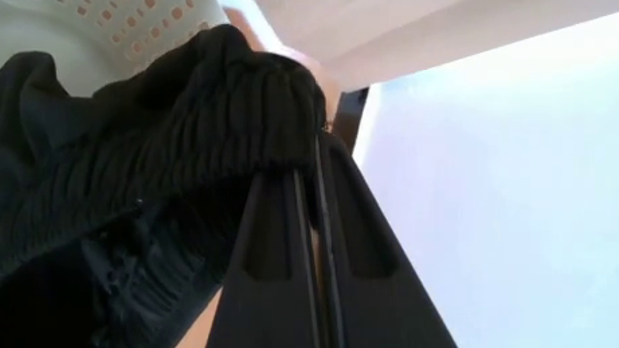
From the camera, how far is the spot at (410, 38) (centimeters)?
86.4

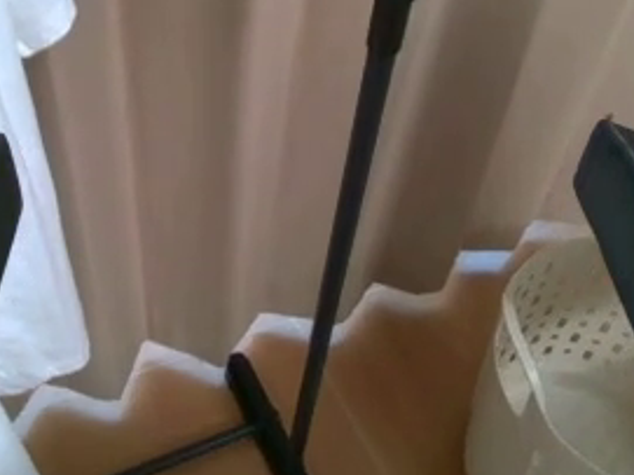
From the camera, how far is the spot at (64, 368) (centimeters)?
81.4

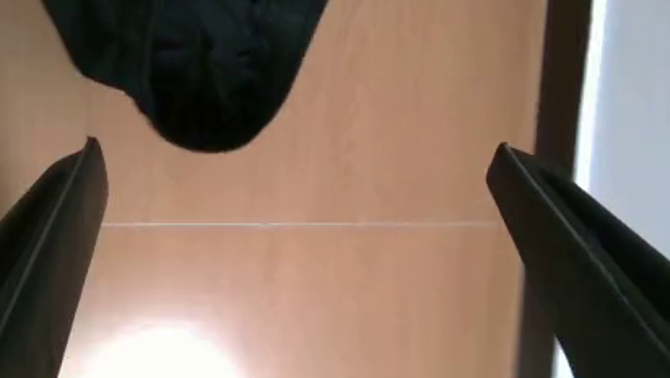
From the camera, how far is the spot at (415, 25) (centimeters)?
77.9

